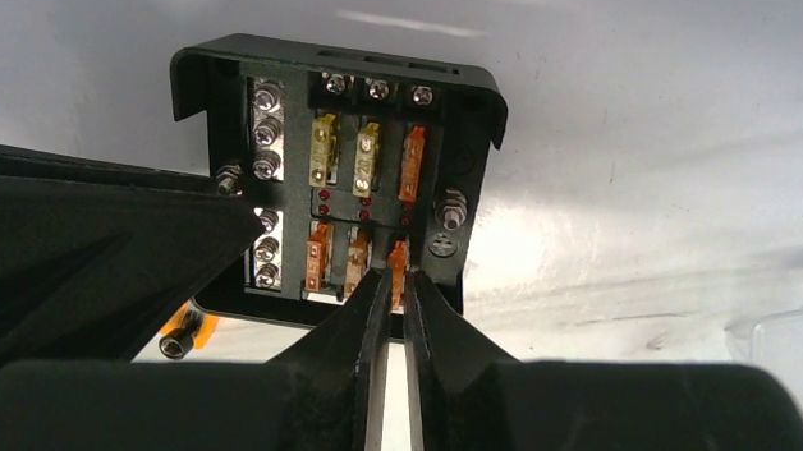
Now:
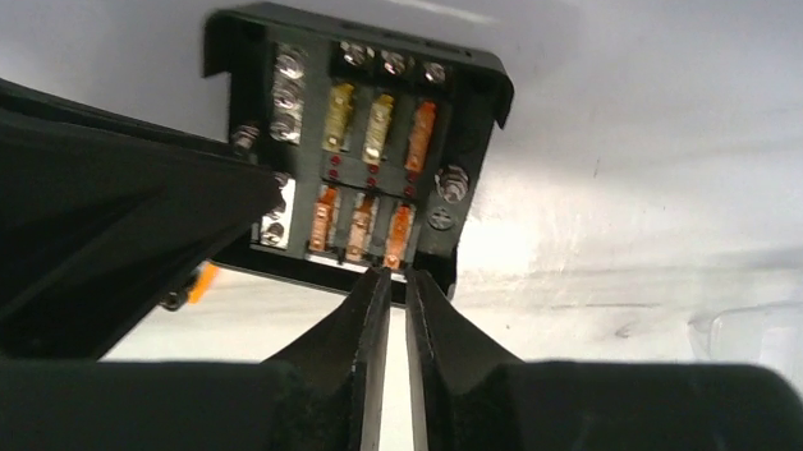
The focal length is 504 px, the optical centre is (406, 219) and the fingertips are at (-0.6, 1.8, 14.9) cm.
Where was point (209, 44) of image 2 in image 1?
[180, 84]
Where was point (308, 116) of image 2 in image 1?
[291, 151]
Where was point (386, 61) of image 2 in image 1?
[370, 87]
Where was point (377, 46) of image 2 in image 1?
[357, 72]
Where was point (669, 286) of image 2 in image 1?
[701, 293]
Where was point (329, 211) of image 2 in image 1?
[322, 248]
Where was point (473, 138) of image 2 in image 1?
[469, 160]
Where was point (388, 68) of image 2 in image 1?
[371, 93]
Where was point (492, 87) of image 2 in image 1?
[484, 105]
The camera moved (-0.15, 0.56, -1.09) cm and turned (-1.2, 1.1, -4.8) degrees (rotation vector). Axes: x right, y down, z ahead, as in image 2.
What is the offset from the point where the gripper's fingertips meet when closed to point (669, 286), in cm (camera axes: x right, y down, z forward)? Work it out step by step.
In image 1: (701, 293)
Lens distortion: small
Corrected for the turn = (701, 293) rotated by (1.2, -1.1, 4.8) degrees = (681, 305)
Disparity in y = 305 - 286 = 19 px
Pixels from centre = 305 - 219 = 86 px
Depth = (focal length · move down - pixels from centre · move ahead) / disparity = (504 · 0.56 - 86 · (-1.09)) / 19 = (282.24 - (-93.74)) / 19 = 375.98 / 19 = 19.8 cm
Right of the camera = (x - centre x) · depth / focal length = (669 - 406) · 19.8 / 504 = 10.3 cm
Down from the camera = (y - centre y) · depth / focal length = (286 - 219) · 19.8 / 504 = 2.6 cm
From the fingertips = (right, down, depth) - fingertips = (10.3, 2.6, 19.8) - (-0.6, 1.8, 14.9) = (10.9, 0.8, 4.9) cm
Would closing now pinch that exact spot? no
